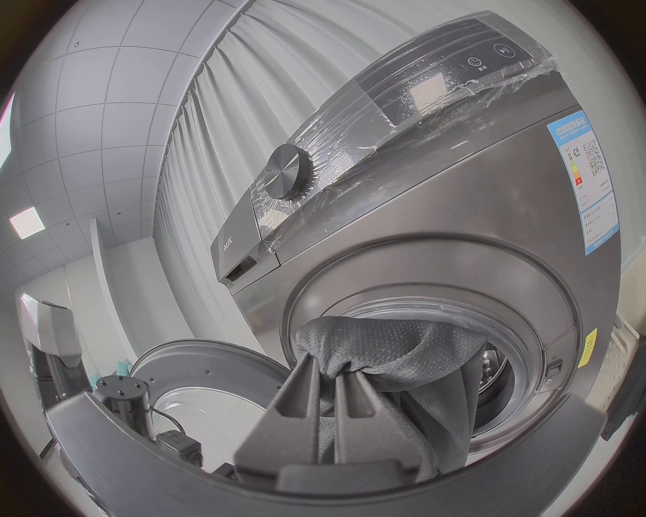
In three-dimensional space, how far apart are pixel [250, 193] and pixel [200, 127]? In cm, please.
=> Roughly 167 cm
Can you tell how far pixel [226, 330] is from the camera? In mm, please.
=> Roughly 1687 mm
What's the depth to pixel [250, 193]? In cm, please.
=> Roughly 23 cm
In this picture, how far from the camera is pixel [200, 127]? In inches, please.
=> Roughly 44 in
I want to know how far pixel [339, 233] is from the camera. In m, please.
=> Roughly 0.17 m
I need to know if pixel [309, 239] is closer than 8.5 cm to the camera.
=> No
